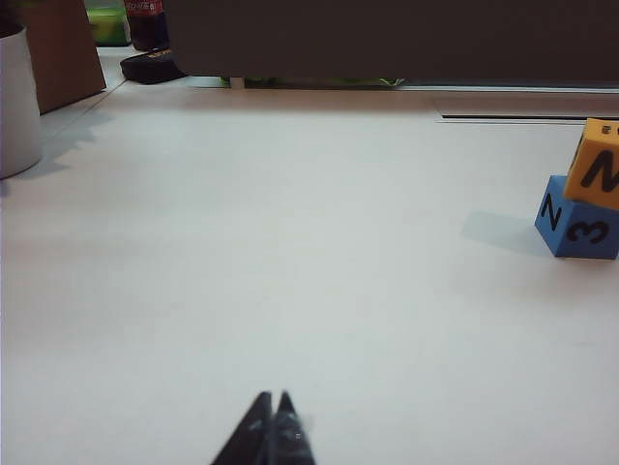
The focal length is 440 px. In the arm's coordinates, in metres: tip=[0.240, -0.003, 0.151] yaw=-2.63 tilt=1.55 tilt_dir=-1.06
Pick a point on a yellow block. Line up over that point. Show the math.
Yellow block: at (592, 183)
Going straight down, the gripper lands: below the picture
Error right in the picture ≈ 0.212 m
Error up in the picture ≈ 0.245 m
Picture right, in the arm's axes = (cos(yaw), sin(yaw)) = (cos(-2.63), sin(-2.63)) = (-0.872, -0.490)
Picture up, in the arm's axes = (-sin(yaw), cos(yaw)) = (0.490, -0.872)
Move = error right × picture right + error up × picture up = 0.212 × (-0.872, -0.490) + 0.245 × (0.490, -0.872) = (-0.065, -0.318) m
Target = tip + move = (0.240, -0.003) + (-0.065, -0.318) = (0.175, -0.321) m
Length of the move = √((-0.065)² + (-0.318)²) = 0.325 m
Already lined up (within 0.02 m)? 0.325 ≥ 0.02, so no
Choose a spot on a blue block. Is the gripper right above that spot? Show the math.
Blue block: at (578, 230)
Going straight down, the gripper lands: below the picture
Error right in the picture ≈ 0.213 m
Error up in the picture ≈ 0.244 m
Picture right, in the arm's axes = (cos(yaw), sin(yaw)) = (cos(-2.63), sin(-2.63)) = (-0.872, -0.490)
Picture up, in the arm's axes = (-sin(yaw), cos(yaw)) = (0.490, -0.872)
Move = error right × picture right + error up × picture up = 0.213 × (-0.872, -0.490) + 0.244 × (0.490, -0.872) = (-0.066, -0.317) m
Target = tip + move = (0.240, -0.003) + (-0.066, -0.317) = (0.174, -0.320) m
Length of the move = √((-0.066)² + (-0.317)²) = 0.324 m
Lined up (within 0.02 m)? 0.324 ≥ 0.02, so no
